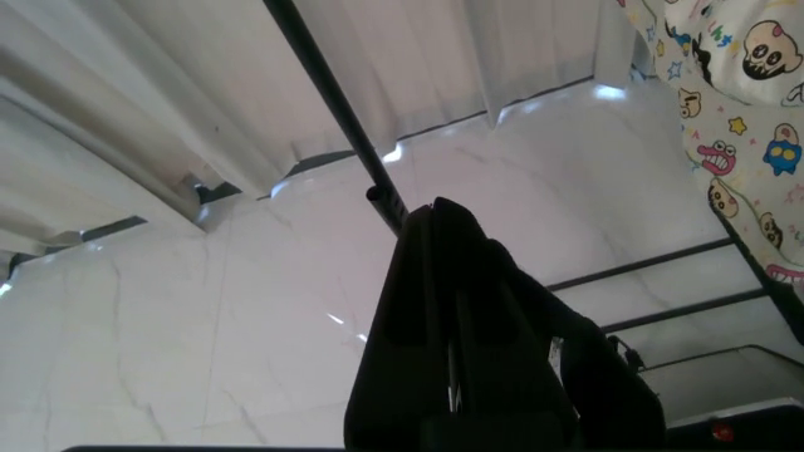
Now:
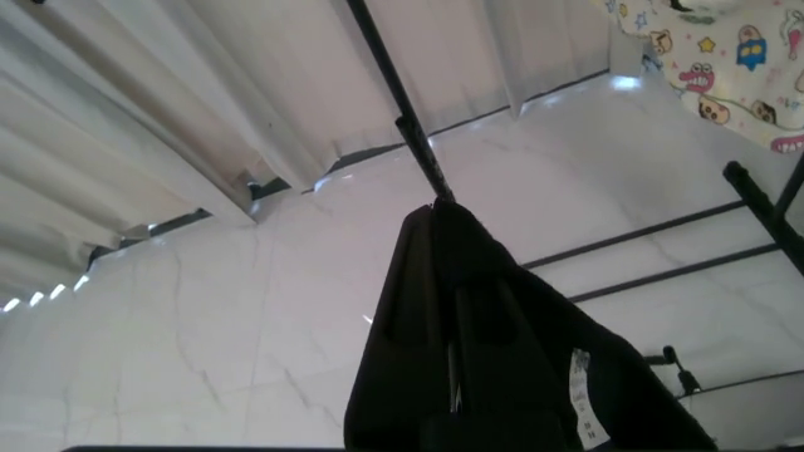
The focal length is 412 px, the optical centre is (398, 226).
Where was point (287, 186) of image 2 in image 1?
[239, 191]
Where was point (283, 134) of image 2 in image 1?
[232, 139]
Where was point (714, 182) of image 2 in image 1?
[701, 215]
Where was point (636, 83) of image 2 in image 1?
[621, 94]
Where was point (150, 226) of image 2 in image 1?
[80, 232]
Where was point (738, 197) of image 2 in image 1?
[725, 234]
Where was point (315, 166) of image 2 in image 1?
[272, 170]
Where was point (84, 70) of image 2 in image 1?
out of view
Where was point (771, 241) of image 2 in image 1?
[759, 286]
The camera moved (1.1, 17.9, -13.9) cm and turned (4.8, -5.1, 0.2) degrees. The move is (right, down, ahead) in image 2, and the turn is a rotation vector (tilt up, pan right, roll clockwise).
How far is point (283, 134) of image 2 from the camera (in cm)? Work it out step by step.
In image 1: (232, 139)
Lens distortion: small
With the camera's turn undone = (232, 139) rotated by (-4.8, 5.1, -0.2) degrees = (275, 177)
Shift in y = 177 - 134 = 43 px
Pixels from centre = 177 - 226 = -49 px
Depth = (focal length × move down - pixels from centre × move ahead) / shift = (412 × 17.9 - (-49) × (-13.9)) / 43 = (7374.8 - 681.1) / 43 = 6693.7 / 43 = 155.7 cm
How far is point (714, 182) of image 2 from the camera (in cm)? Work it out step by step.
In image 1: (701, 215)
Lens distortion: small
With the camera's turn undone = (701, 215) rotated by (-4.8, 5.1, -0.2) degrees = (762, 249)
Shift in y = 249 - 182 = 67 px
Pixels from centre = 249 - 226 = 23 px
Depth = (focal length × move down - pixels from centre × move ahead) / shift = (412 × 17.9 - 23 × (-13.9)) / 67 = (7374.8 - (-319.7)) / 67 = 7694.5 / 67 = 114.8 cm
